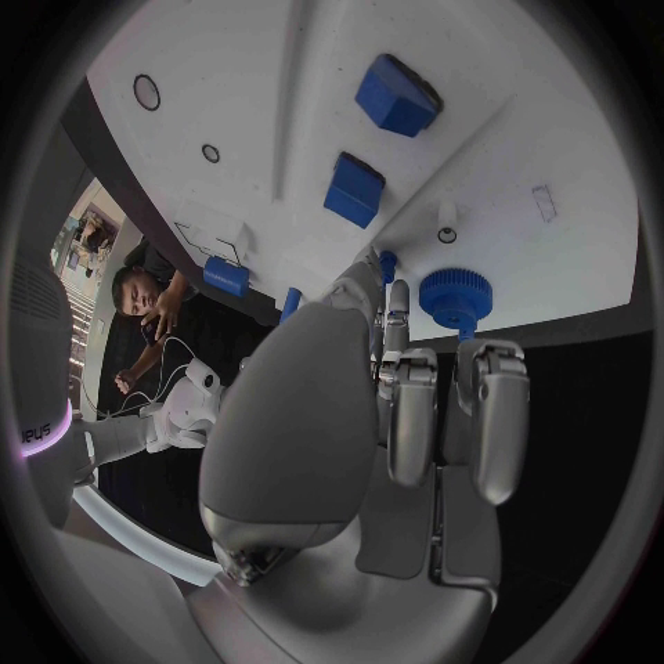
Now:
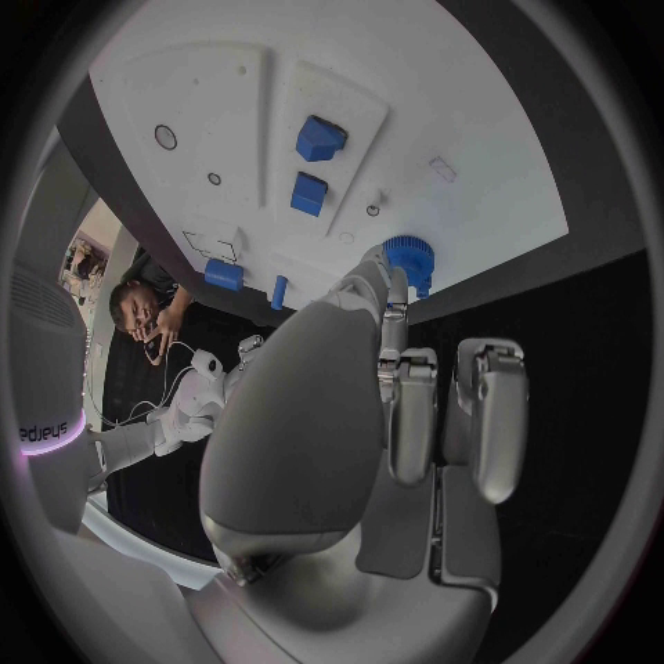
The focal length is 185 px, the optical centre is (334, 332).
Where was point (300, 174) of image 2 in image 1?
[344, 158]
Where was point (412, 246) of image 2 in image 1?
[475, 286]
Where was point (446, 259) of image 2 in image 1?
[502, 304]
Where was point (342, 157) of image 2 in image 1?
[425, 140]
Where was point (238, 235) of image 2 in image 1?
[244, 233]
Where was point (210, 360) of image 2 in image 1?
[207, 375]
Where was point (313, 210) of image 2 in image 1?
[360, 218]
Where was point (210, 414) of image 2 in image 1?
[203, 428]
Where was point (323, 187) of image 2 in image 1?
[377, 183]
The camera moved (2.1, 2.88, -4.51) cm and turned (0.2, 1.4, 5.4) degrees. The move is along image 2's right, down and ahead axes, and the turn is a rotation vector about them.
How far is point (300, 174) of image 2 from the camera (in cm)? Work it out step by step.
In image 1: (344, 158)
Lens distortion: too large to triangulate
Depth ≈ 11.1 cm
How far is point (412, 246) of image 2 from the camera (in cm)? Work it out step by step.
In image 1: (475, 286)
Lens distortion: too large to triangulate
Depth ≈ 15.1 cm
